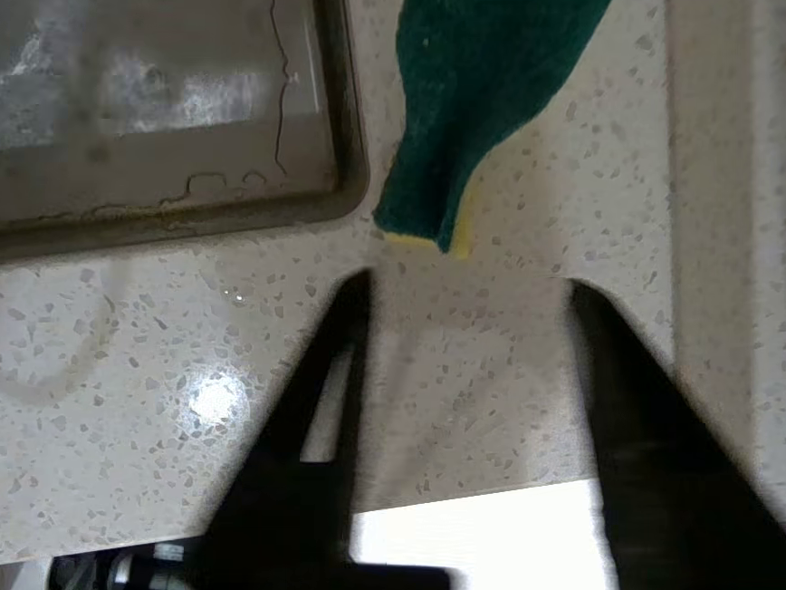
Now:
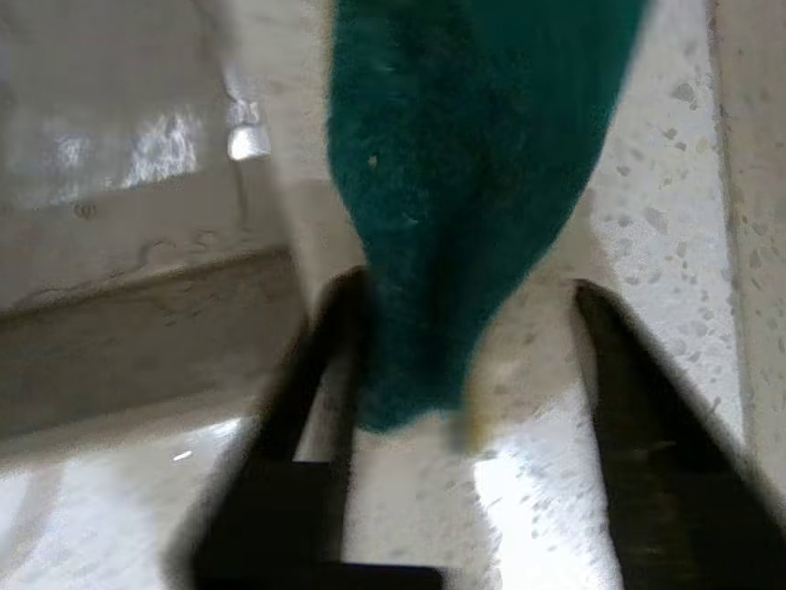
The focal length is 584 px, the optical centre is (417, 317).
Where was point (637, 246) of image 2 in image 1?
[603, 148]
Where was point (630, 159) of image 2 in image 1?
[604, 85]
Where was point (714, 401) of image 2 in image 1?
[651, 278]
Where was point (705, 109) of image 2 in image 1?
[659, 56]
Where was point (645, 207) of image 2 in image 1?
[611, 121]
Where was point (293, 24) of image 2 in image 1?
out of view
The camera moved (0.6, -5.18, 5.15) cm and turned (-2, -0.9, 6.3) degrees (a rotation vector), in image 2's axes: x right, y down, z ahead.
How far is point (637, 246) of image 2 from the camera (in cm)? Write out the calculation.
Match in image 1: (603, 148)
Lens distortion: small
Corrected for the turn = (603, 148) rotated by (2, 0.9, -6.3) degrees = (594, 104)
Parallax in y = 104 - 246 = -142 px
Pixels from centre = 104 - 317 = -213 px
Depth = (focal length * move down - pixels from centre * move ahead) / parallax = (584 * (-5.18) - (-213) * 5.15) / (-142) = (-3025.12 - (-1096.95)) / (-142) = -1928.17 / (-142) = 13.6 cm
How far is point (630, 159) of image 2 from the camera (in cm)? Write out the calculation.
Match in image 1: (604, 85)
Lens distortion: small
Corrected for the turn = (604, 85) rotated by (2, 0.9, -6.3) degrees = (589, 40)
Parallax in y = 40 - 159 = -119 px
Pixels from centre = 40 - 317 = -277 px
Depth = (focal length * move down - pixels from centre * move ahead) / parallax = (584 * (-5.18) - (-277) * 5.15) / (-119) = (-3025.12 - (-1426.55)) / (-119) = -1598.57 / (-119) = 13.4 cm
